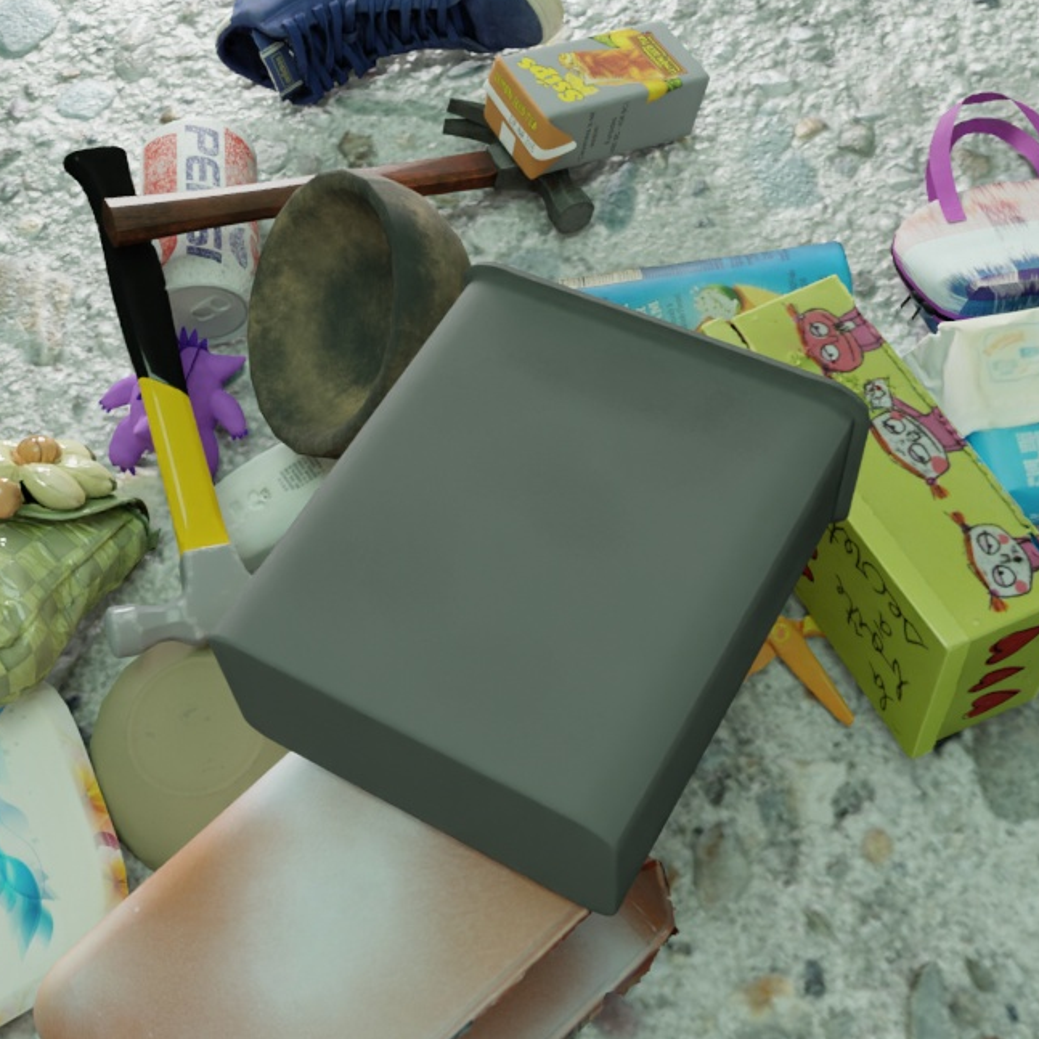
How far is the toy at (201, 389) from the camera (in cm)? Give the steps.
Edges: (111, 462), (244, 358)
Actual span: about 10.6 cm
Span in pixels = sqrt((244 - 111)^2 + (462 - 358)^2) = 169 px
Focal length: about 1470 px
Distance from the camera = focal length * actual span / span in pixels = 1470 * 10.6 / 169 = 92.2 cm
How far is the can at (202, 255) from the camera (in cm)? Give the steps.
Edges: (195, 119), (205, 339)
Actual span: about 14.4 cm
Span in pixels = sqrt((205 - 195)^2 + (339 - 119)^2) = 220 px
Distance from the camera = focal length * actual span / span in pixels = 1470 * 14.4 / 220 = 96.2 cm
